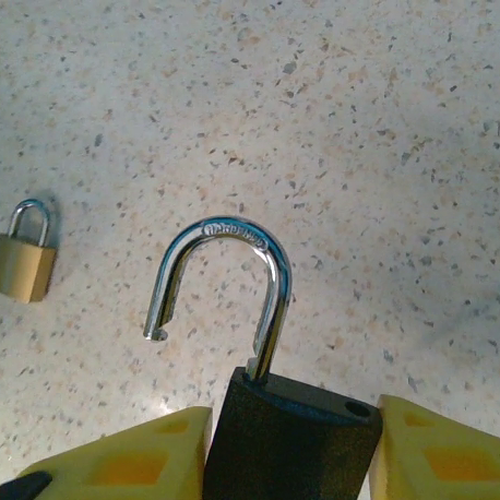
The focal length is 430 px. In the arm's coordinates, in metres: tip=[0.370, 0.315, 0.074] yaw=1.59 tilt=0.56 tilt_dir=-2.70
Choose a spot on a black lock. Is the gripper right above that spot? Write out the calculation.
Black lock: pixel (293, 442)
Going straight down, the gripper lands at: (290, 425)
Offset right in the picture ≈ 0.003 m
Offset up in the picture ≈ 0.000 m
Picture right, in the arm's axes = (cos(yaw), sin(yaw)) = (cos(1.59), sin(1.59)) = (-0.019, 1.000)
Picture up, in the arm's axes = (-sin(yaw), cos(yaw)) = (-1.000, -0.019)
Move = offset right · picture right + offset up · picture up = 0.003 · (-0.019, 1.000) + 0.000 · (-1.000, -0.019) = (0.000, 0.003) m
Goal = tip + move = (0.370, 0.315) + (0.000, 0.003) = (0.370, 0.318) m
Length of the move = √(0.000² + 0.003²) = 0.003 m
Lined up (within 0.02 m)? 0.003 < 0.02, so yes
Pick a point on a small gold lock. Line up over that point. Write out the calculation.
Small gold lock: pixel (22, 265)
Going straight down, the gripper lands at: (290, 425)
Offset right in the picture ≈ -0.127 m
Offset up in the picture ≈ 0.039 m
Picture right, in the arm's axes = (cos(yaw), sin(yaw)) = (cos(1.59), sin(1.59)) = (-0.019, 1.000)
Picture up, in the arm's axes = (-sin(yaw), cos(yaw)) = (-1.000, -0.019)
Move = offset right · picture right + offset up · picture up = -0.127 · (-0.019, 1.000) + 0.039 · (-1.000, -0.019) = (-0.037, -0.128) m
Goal = tip + move = (0.370, 0.315) + (-0.037, -0.128) = (0.333, 0.187) m
Length of the move = √((-0.037)² + (-0.128)²) = 0.133 m
Lined up before moving (within 0.02 m)? 0.133 ≥ 0.02, so no
